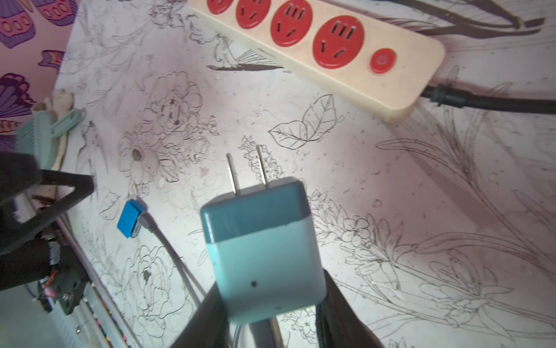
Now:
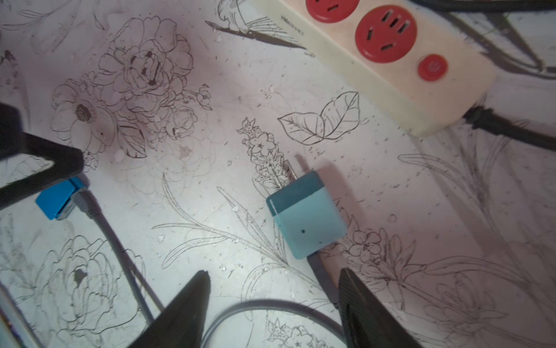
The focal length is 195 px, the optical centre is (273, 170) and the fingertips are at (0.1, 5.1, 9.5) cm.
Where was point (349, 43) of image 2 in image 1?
[308, 58]
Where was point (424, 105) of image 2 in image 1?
[379, 96]
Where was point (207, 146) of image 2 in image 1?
[219, 164]
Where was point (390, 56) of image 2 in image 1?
[342, 60]
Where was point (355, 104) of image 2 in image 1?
[330, 105]
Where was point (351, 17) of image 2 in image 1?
[307, 36]
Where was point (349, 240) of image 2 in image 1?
[340, 228]
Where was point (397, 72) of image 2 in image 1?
[351, 73]
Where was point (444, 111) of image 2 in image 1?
[399, 97]
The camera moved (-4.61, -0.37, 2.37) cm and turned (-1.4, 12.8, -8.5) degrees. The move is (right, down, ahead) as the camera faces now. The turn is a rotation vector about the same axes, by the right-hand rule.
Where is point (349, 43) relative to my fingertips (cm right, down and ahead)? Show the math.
In image 1: (308, 58)
Lens distortion: small
Without the rotation = (308, 58) rotated by (1.4, -12.8, 8.5) degrees = (281, 58)
Disparity in x = 281 - 349 = -68 px
Pixels from centre = 281 - 273 = 8 px
Depth = (focal length × move right - pixels from centre × move ahead) / disparity = (195 × (-4.61) - 8 × 2.37) / (-68) = (-898.95 - 18.96) / (-68) = -917.91 / (-68) = 13.5 cm
Right of the camera ≈ 5.3 cm
Down from the camera ≈ -8.2 cm
From the fingertips = (right, down, depth) - fingertips = (5.3, -8.2, 13.5) - (0.1, 5.1, 9.5) = (5.2, -13.3, 4.0) cm
Between the fingers? no
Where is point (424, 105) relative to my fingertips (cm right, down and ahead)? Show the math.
In image 1: (379, 96)
Lens distortion: small
Without the rotation = (379, 96) rotated by (1.4, -12.8, 8.5) degrees = (338, 110)
Disparity in x = 338 - 424 = -86 px
Pixels from centre = 338 - 273 = 65 px
Depth = (focal length × move right - pixels from centre × move ahead) / disparity = (195 × (-4.61) - 65 × 2.37) / (-86) = (-898.95 - 154.05) / (-86) = -1053 / (-86) = 12.2 cm
Right of the camera ≈ 9.5 cm
Down from the camera ≈ -3.8 cm
From the fingertips = (right, down, depth) - fingertips = (9.5, -3.8, 12.2) - (0.1, 5.1, 9.5) = (9.4, -8.9, 2.7) cm
Between the fingers? no
